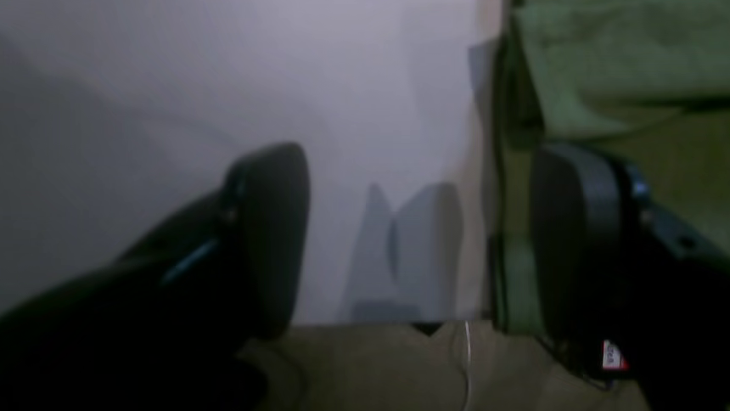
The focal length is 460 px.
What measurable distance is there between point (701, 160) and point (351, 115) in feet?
0.426

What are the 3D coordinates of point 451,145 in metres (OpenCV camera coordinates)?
(0.032, -0.022, 0.168)

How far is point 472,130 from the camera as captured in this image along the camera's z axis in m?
0.165

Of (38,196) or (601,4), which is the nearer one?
(601,4)

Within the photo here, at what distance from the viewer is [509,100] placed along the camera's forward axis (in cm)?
15.9

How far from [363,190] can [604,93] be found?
0.300 ft

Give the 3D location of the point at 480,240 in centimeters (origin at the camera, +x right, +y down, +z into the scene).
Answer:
(4.4, 1.4, 17.3)

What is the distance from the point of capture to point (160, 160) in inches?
7.38

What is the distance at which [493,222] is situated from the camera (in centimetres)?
17.0

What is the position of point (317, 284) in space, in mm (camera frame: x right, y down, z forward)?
(-18, 31, 187)

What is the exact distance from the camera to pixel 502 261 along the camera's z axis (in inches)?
6.71

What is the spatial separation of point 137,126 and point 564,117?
0.511 feet

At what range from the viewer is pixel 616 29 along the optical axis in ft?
0.456

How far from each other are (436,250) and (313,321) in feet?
0.188

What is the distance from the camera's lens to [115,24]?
0.591ft

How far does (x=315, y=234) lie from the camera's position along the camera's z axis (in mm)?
183

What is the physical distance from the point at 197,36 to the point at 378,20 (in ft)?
0.217

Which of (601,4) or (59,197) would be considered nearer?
(601,4)

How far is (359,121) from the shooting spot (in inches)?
6.77

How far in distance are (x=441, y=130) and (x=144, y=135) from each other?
11.2 cm
